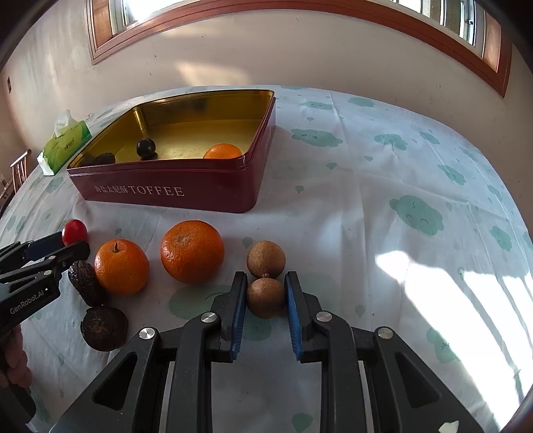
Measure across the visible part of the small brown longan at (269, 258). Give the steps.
Real size ≈ 2.3 cm
Edge pixels: (246, 258), (285, 259)
Size in pixels = √((285 - 246)² + (259 - 258)²) = 39 px
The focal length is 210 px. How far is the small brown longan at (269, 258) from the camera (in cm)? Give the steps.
Distance = focal length · real size / size in pixels = 210 · 2.3 / 39 = 12.4 cm
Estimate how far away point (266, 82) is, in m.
0.487
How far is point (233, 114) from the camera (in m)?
0.264
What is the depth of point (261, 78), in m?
0.480
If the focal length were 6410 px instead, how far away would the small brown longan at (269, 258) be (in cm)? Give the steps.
Distance = focal length · real size / size in pixels = 6410 · 2.3 / 39 = 378.0 cm
